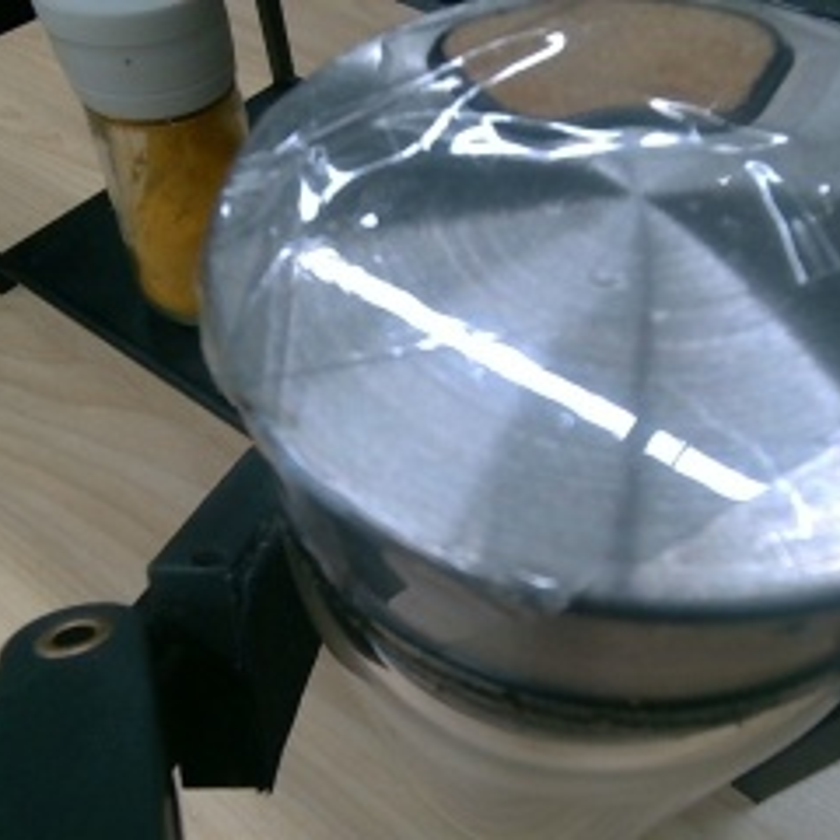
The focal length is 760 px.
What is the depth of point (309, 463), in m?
0.05
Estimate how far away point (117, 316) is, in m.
0.34
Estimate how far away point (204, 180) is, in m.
0.29
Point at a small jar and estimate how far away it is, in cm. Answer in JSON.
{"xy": [145, 54], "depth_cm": 24.1}
